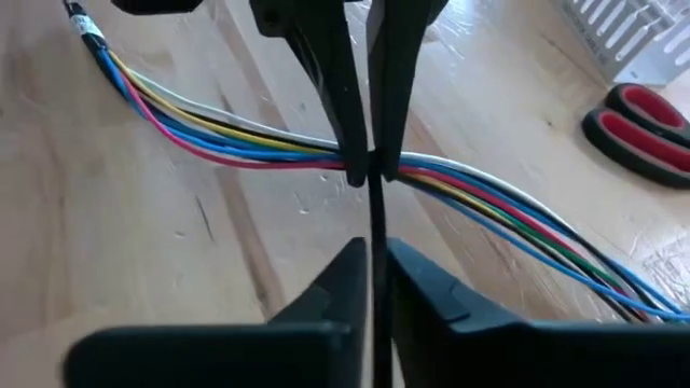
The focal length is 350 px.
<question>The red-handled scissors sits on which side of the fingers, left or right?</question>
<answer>right</answer>
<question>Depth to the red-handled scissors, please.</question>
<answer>208 millimeters</answer>
